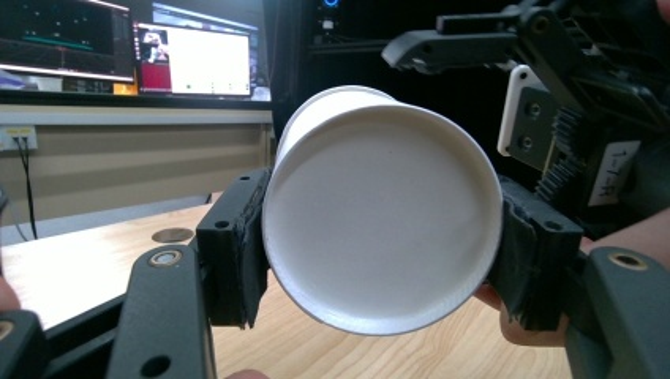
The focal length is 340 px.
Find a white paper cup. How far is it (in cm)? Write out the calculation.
Position in the image: (383, 210)
Opposite edges: (270, 180), (495, 255)
Size in pixels = sqrt((495 - 270)^2 + (255 - 180)^2) = 237 px
Real size: about 5.8 cm
Distance from the camera = focal length * real size / size in pixels = 340 * 5.8 / 237 = 8.3 cm
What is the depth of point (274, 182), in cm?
8.2
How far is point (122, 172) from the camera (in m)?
1.411
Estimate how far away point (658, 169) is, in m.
0.127
